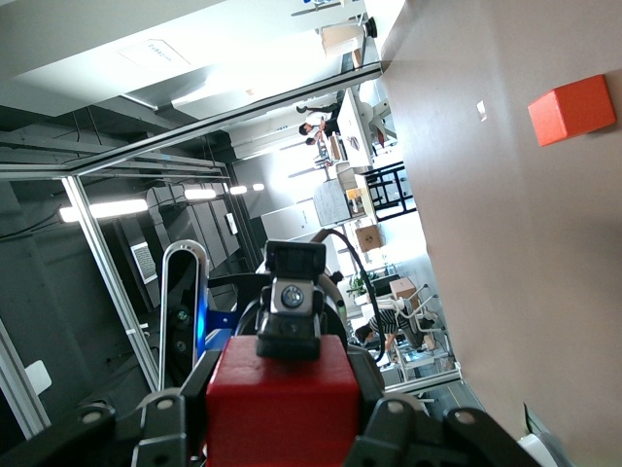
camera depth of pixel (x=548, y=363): 0.650 meters
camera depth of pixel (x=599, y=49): 0.357 meters
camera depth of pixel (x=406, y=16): 0.859 meters
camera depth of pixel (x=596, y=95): 0.358 meters
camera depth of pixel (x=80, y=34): 2.312 meters
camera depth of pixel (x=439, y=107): 0.821 meters
